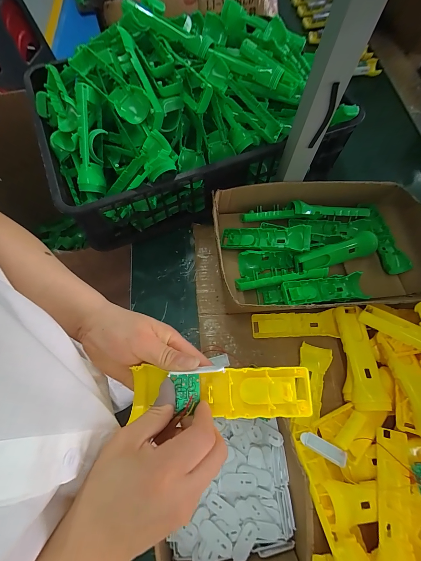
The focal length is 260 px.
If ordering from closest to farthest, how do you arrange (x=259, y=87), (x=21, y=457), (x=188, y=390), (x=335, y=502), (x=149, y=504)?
(x=21, y=457)
(x=149, y=504)
(x=188, y=390)
(x=335, y=502)
(x=259, y=87)

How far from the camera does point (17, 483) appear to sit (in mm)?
136

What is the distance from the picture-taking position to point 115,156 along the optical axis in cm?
48.4

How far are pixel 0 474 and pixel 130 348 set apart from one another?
0.108m

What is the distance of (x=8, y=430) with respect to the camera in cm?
14.1

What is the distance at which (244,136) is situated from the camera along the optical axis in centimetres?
46.9

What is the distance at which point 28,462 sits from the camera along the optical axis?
0.466 feet

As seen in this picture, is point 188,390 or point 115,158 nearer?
point 188,390

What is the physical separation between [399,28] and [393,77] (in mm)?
143

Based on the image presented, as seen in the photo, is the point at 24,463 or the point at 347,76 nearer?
the point at 24,463

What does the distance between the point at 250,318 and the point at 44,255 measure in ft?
1.101

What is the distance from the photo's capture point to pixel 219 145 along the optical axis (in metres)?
0.486

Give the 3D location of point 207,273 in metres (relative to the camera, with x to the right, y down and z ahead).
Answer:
(-0.006, -0.013, 0.515)

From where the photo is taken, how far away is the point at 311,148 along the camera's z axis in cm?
43.6

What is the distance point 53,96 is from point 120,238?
293 mm

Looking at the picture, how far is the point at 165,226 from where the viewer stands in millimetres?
551

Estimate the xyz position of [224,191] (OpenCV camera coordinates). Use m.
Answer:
(0.026, -0.169, 0.491)

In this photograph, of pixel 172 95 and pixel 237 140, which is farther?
pixel 237 140

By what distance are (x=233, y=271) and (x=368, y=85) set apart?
843 mm

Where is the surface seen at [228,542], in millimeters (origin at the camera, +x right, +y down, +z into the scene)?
(23, 347, 343)

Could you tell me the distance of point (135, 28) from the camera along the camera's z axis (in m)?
0.452

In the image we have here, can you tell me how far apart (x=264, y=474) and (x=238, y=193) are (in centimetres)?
46.8

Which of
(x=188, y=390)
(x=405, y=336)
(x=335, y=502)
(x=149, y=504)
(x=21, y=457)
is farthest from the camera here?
(x=405, y=336)
